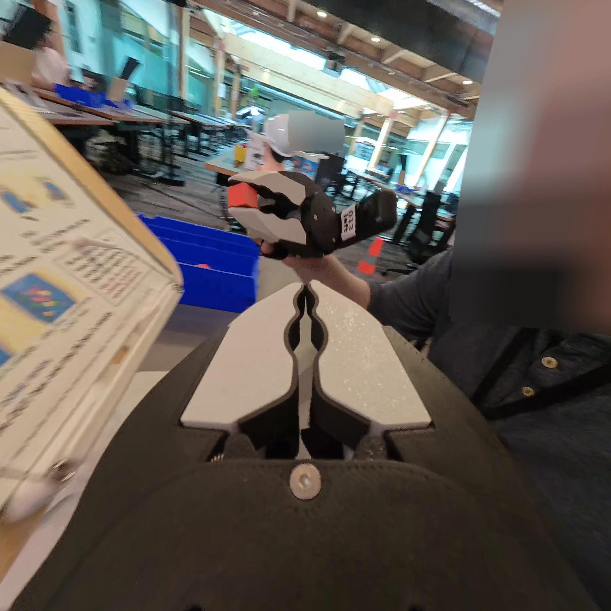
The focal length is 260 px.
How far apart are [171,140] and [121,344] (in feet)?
14.128

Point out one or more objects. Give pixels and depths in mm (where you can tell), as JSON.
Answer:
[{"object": "blue bin", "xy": [214, 264]}, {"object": "red cube", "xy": [242, 195], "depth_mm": 240}, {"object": "printed instruction board", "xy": [66, 281], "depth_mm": 198}]

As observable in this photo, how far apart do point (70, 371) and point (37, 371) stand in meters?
0.017

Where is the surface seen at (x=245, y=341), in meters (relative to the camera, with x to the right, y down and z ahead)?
(-0.020, 0.012, 0.087)

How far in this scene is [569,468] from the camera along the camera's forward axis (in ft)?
0.771

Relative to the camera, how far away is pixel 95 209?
25.7 centimetres

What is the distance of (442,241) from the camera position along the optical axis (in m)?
2.777

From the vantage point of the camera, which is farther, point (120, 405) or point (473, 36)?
point (473, 36)

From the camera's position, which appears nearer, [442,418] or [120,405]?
[442,418]

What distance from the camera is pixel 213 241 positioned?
0.657m

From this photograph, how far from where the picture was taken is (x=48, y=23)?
1638 millimetres

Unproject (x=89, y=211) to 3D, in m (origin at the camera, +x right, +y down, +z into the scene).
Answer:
(-0.211, -0.092, 0.250)

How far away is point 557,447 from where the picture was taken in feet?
0.811

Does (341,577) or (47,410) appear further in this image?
(47,410)

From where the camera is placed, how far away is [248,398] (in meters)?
0.069

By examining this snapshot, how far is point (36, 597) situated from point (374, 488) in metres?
0.056

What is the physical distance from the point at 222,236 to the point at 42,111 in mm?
2285

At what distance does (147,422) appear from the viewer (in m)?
0.063
